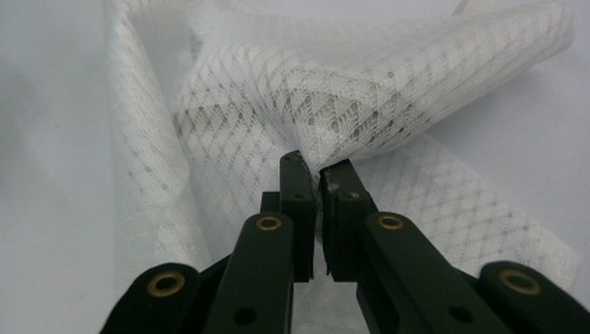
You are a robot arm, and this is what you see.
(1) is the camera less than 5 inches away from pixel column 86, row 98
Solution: no
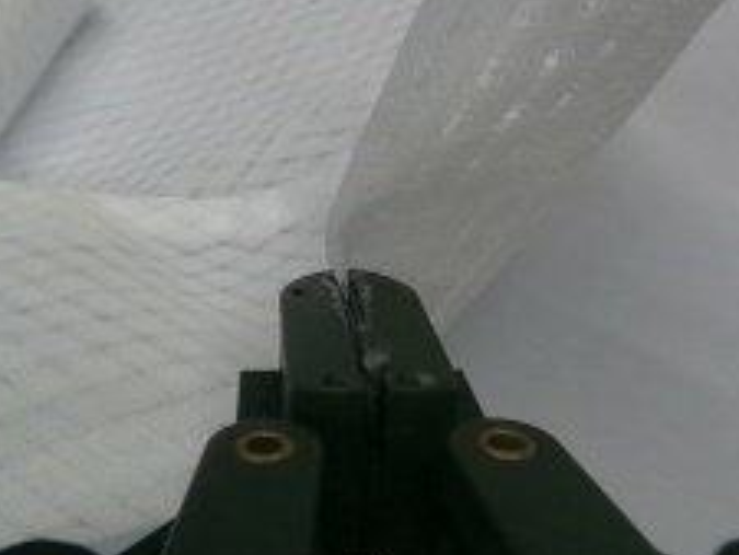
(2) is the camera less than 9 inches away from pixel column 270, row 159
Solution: yes
